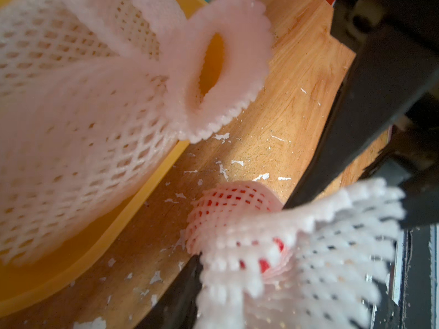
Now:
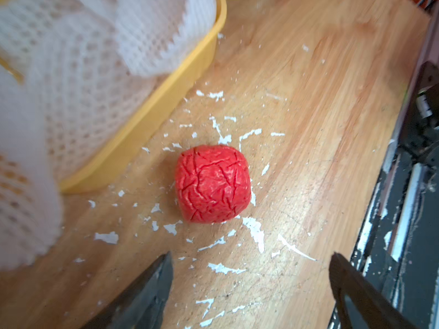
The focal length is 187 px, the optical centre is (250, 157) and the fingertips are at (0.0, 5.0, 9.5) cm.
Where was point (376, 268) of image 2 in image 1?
[381, 315]
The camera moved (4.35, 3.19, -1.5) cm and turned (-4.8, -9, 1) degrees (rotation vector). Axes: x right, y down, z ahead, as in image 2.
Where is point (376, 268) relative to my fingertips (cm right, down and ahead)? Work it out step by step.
Same point in image 1: (381, 315)
Lens distortion: small
Corrected for the turn = (381, 315) rotated by (4.8, 9, -1) degrees = (422, 306)
Parallax in x = 422 − 376 = 46 px
Pixels from centre = 422 − 250 = 172 px
Depth = (focal length × move right − pixels from centre × move ahead) / parallax = (187 × 4.35 − 172 × (-1.5)) / 46 = (813.45 − (-258)) / 46 = 1071.45 / 46 = 23.3 cm
Right of the camera ≈ 15.7 cm
Down from the camera ≈ 13.0 cm
Offset = (right, down, depth) − fingertips = (15.7, 13.0, 23.3) − (0.0, 5.0, 9.5) = (15.7, 8.0, 13.8) cm
Would the fingertips close on that exact spot? no
